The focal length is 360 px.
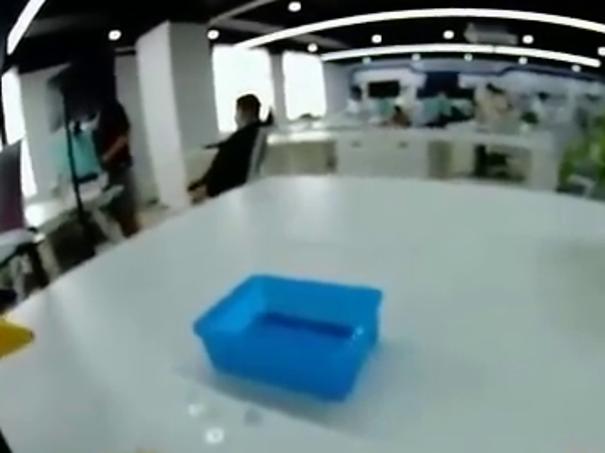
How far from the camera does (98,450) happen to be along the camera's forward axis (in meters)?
0.250

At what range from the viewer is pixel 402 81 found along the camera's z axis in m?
4.949

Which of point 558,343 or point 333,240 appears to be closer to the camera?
point 558,343

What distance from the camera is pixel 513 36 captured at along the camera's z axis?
12.883 feet

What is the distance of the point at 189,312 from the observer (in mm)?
475

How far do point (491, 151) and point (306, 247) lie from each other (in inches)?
167.32

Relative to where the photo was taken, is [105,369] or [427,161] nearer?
[105,369]

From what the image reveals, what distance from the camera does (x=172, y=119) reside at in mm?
3572

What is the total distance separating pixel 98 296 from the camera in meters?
0.578

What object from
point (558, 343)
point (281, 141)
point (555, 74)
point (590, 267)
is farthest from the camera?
point (555, 74)

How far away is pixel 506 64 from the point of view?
13.835 ft

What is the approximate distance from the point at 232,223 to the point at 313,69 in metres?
5.434

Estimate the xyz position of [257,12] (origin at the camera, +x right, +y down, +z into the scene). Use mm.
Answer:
(-689, -2862, 4096)

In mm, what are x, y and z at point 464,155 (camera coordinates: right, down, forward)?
(1955, -949, 4031)

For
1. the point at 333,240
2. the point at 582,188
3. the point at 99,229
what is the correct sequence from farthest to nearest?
the point at 99,229 > the point at 582,188 > the point at 333,240

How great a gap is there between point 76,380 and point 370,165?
8.690 feet

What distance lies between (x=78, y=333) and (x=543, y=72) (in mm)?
5714

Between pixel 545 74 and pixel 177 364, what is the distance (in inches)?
222.15

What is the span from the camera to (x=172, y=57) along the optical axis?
3.348 meters

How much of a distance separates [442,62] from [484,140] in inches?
109.62

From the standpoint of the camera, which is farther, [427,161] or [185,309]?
[427,161]

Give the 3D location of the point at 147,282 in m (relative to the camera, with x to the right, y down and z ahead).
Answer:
(-0.283, 0.090, 0.595)

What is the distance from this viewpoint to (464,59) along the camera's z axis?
4.489m
